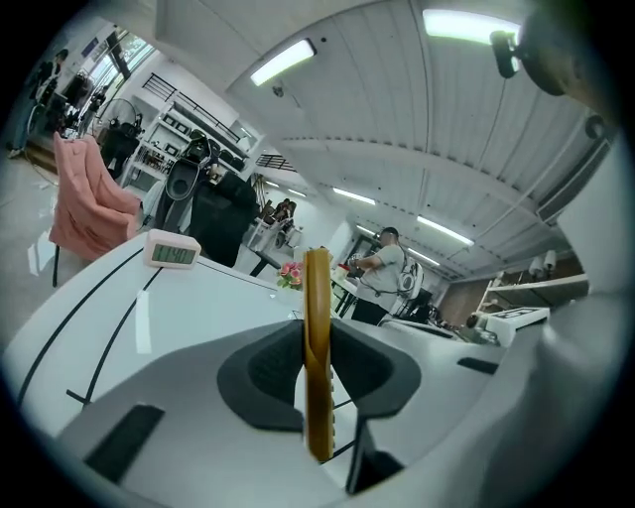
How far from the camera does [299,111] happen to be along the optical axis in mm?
2123

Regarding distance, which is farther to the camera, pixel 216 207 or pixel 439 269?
pixel 439 269

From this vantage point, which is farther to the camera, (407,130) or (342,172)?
(342,172)

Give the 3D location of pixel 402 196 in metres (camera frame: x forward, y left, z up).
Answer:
(3.064, -2.012, 1.220)

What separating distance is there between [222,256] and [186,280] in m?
0.805

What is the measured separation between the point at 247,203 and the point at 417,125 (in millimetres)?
2189

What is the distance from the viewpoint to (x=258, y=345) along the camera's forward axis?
6.5 centimetres

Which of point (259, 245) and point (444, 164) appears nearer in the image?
point (444, 164)

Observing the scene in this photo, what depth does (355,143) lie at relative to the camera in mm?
2265

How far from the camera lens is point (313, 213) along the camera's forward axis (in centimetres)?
508.6

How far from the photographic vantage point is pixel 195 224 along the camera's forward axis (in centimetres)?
76.6

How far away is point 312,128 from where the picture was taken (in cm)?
248.0

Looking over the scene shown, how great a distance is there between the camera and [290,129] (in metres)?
2.793

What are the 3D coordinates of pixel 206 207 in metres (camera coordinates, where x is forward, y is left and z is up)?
(0.795, 0.674, 0.261)

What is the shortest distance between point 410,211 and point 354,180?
1662 millimetres

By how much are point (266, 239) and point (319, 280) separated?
369.2 centimetres

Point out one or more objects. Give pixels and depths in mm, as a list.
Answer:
- calculator (318, 337): 92 mm

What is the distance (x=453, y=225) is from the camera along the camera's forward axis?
2.658m
